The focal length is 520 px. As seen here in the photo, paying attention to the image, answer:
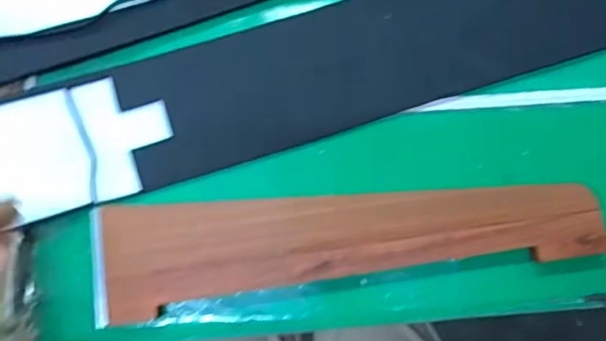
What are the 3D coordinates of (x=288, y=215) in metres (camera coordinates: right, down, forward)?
(-0.010, 0.031, 0.369)

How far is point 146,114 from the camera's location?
386mm

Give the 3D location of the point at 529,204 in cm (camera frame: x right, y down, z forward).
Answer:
(15.8, 2.3, 36.2)

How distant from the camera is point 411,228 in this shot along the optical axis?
0.363 m

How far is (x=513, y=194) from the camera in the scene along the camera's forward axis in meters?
0.361

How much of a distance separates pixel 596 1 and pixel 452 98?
5.67 inches

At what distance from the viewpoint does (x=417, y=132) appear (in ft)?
1.283

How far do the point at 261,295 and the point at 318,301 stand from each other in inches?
1.60

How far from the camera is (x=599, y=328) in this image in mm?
1005

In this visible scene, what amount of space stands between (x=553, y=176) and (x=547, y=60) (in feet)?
0.301

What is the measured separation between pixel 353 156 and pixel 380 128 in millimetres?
30

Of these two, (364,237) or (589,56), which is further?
(589,56)

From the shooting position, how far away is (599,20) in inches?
15.78

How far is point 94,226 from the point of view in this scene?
0.366m

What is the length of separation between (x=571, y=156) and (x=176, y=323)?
31.3 cm

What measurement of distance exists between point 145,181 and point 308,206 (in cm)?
11.9

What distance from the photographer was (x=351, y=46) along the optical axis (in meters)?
0.411

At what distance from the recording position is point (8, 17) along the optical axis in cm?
38.5

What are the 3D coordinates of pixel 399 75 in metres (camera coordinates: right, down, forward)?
(0.076, -0.075, 0.406)

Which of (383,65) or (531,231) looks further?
(383,65)

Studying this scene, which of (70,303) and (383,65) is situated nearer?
(70,303)
